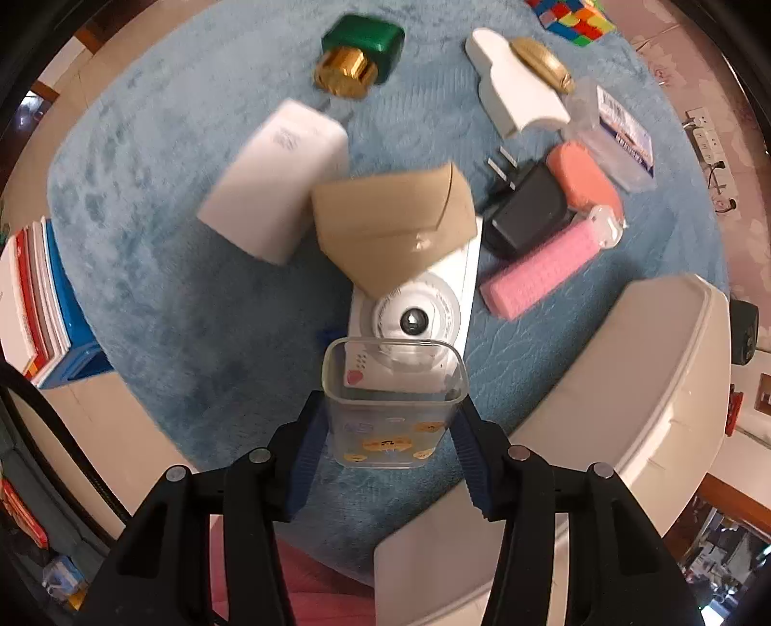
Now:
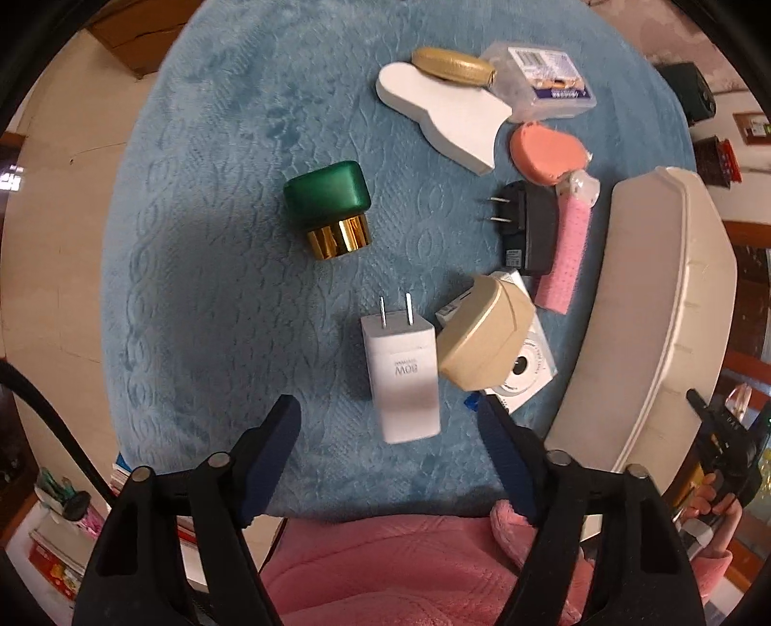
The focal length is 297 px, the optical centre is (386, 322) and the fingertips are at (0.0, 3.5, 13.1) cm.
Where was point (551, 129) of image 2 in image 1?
[599, 168]
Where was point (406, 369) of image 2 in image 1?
[283, 140]
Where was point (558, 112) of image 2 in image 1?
[615, 165]
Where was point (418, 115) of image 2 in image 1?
[484, 68]
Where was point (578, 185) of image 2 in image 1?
[597, 214]
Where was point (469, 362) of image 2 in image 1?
[351, 210]
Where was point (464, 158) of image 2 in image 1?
[499, 111]
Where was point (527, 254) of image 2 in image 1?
[503, 210]
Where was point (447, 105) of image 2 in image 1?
[513, 74]
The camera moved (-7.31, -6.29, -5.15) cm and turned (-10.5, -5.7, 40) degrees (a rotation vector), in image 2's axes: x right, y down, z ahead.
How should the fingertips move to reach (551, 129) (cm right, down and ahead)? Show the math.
Match in image 1: (599, 168)
Lens distortion: too large to triangulate
Estimated depth ≈ 15.7 cm
Right of the camera ≈ 12.0 cm
Down from the camera ≈ -14.1 cm
From the fingertips = (right, down, depth) - fingertips = (12.0, -14.1, 15.7) - (0.0, 3.5, 13.1) = (12.0, -17.6, 2.6) cm
Between the fingers? no
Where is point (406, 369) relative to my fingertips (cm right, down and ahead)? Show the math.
Match in image 1: (283, 140)
Lens distortion: too large to triangulate
Estimated depth ≈ 13.4 cm
Right of the camera = (x - centre x) × depth / focal length = (406 - 386) × 13.4 / 297 = 0.9 cm
Down from the camera = (y - centre y) × depth / focal length = (369 - 322) × 13.4 / 297 = 2.1 cm
From the fingertips = (right, down, depth) - fingertips = (0.9, 2.1, 13.4) - (0.0, 3.5, 13.1) = (0.9, -1.4, 0.3) cm
Between the fingers? maybe
